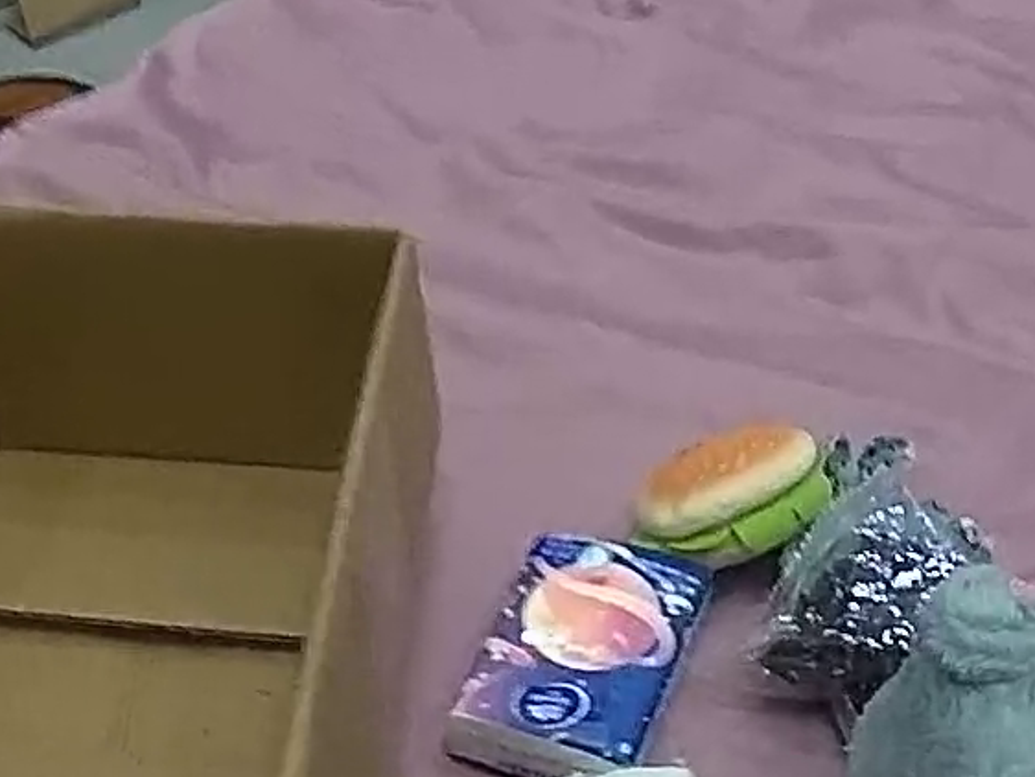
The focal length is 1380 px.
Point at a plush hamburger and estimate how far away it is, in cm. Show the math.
Position in the image: (737, 496)
Edge pixels: (636, 532), (821, 465)
Span in pixels = √((821 - 636)² + (532 - 465)²) = 197 px
True span ≈ 5.4 cm
Depth = focal length · true span / span in pixels = 1380 · 5.4 / 197 = 37.8 cm
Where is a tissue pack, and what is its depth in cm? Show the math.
Position in the image: (573, 671)
Edge pixels: (494, 626), (666, 697)
Span in pixels = √((666 - 494)² + (697 - 626)²) = 186 px
True span ≈ 4.8 cm
Depth = focal length · true span / span in pixels = 1380 · 4.8 / 186 = 35.6 cm
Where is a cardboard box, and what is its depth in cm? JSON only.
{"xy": [52, 603], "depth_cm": 35.0}
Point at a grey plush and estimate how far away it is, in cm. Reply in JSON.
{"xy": [1013, 720], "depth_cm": 27.9}
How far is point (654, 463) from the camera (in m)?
0.412
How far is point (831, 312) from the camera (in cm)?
46.4
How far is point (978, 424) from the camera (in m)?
0.436
